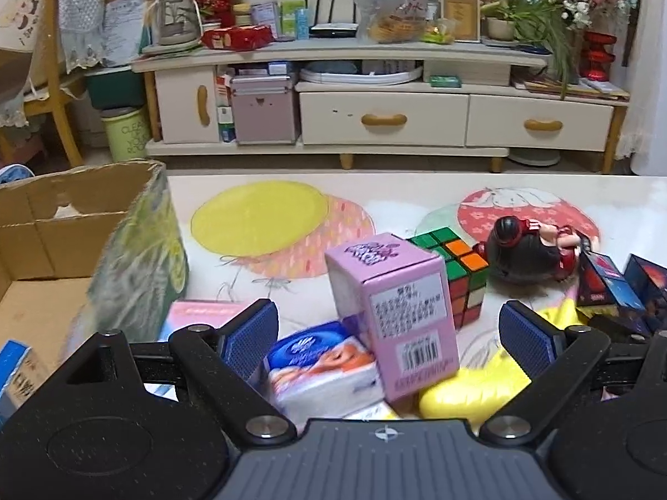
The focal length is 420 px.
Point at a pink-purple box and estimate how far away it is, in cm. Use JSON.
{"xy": [393, 305], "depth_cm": 18.0}
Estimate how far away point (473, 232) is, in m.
0.364
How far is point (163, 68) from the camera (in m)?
1.164
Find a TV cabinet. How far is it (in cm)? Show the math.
Position in the image: (386, 110)
Edge pixels: (378, 153), (380, 45)
Span in pixels = sqrt((380 - 378)^2 + (153 - 45)^2) = 108 px
Real span: about 34.3 cm
Depth = focal length * real span / span in pixels = 420 * 34.3 / 108 = 133.4 cm
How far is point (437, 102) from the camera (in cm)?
126.1
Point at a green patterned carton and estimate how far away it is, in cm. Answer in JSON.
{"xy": [134, 265], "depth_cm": 17.6}
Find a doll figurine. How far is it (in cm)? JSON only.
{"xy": [530, 248], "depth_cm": 27.8}
